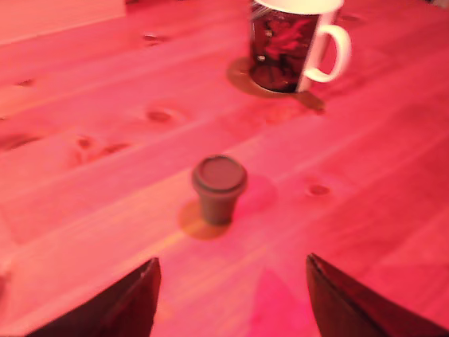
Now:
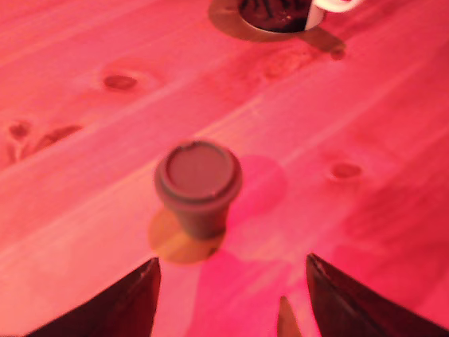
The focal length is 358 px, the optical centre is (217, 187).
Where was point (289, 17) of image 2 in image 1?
[285, 82]
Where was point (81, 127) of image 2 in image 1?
[130, 144]
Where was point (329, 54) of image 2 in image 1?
[313, 110]
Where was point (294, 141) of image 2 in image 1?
[284, 167]
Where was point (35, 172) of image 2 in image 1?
[96, 172]
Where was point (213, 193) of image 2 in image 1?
[229, 187]
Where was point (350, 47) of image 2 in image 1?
[329, 106]
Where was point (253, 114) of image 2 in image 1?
[255, 146]
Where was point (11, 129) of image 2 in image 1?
[78, 141]
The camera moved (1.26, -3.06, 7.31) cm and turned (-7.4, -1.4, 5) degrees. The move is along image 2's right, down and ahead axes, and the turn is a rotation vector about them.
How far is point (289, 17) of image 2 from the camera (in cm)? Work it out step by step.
Match in image 1: (285, 82)
Lens distortion: small
With the camera's turn undone = (285, 82) rotated by (7.4, 1.4, -5) degrees = (286, 23)
Shift in y = 23 − 17 = 6 px, too small to triangulate
Depth by eye ≈ 25.1 cm
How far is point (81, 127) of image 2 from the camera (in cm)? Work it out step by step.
Match in image 1: (130, 144)
Lens distortion: small
With the camera's turn undone = (130, 144) rotated by (7.4, 1.4, -5) degrees = (132, 104)
Shift in x = 132 − 81 = 51 px
Pixels from centre = 132 − 217 = -85 px
Depth = (focal length × move right − pixels from centre × move ahead) ÷ shift = (358 × 1.26 − (-85) × 7.31) ÷ 51 = (451.08 − (-621.35)) ÷ 51 = 1072.43 ÷ 51 = 21.0 cm
